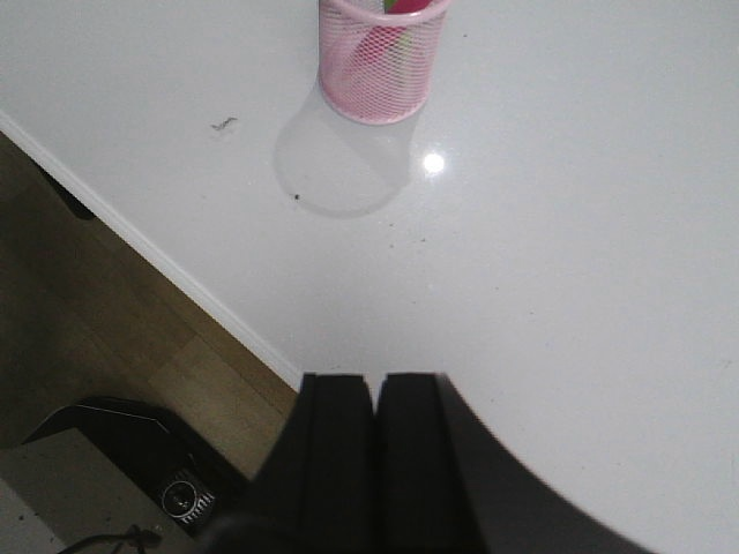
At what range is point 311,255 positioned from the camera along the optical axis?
36.3 centimetres

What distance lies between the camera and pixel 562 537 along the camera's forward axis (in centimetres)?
7.0

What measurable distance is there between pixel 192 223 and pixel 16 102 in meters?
0.153

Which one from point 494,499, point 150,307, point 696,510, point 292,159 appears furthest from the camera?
point 150,307

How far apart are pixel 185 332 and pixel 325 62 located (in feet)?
2.910

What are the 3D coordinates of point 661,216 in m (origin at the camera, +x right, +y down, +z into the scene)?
(0.200, -0.032, 0.389)

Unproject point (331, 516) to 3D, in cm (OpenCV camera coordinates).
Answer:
(-0.4, 3.4, 7.6)

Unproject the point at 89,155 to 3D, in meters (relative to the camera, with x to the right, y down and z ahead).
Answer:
(-0.182, -0.072, 0.379)

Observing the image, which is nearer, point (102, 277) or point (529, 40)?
point (529, 40)

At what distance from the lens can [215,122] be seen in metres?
0.394

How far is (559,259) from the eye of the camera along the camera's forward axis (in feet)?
1.222

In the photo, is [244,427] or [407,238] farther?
[244,427]

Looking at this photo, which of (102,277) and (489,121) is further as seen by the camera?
(102,277)

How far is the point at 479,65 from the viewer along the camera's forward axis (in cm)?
42.6

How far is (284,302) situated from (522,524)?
11.26 inches

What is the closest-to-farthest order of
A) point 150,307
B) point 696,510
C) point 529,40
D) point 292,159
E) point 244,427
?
point 696,510 → point 292,159 → point 529,40 → point 244,427 → point 150,307

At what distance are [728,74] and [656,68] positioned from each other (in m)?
0.056

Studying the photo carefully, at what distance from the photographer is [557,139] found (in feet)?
1.335

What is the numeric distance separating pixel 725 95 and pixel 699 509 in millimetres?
298

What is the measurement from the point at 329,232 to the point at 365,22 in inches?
5.01

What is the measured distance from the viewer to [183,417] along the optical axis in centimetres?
109.3

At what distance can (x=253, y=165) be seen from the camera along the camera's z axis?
38.4 centimetres

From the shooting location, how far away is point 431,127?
1.326ft
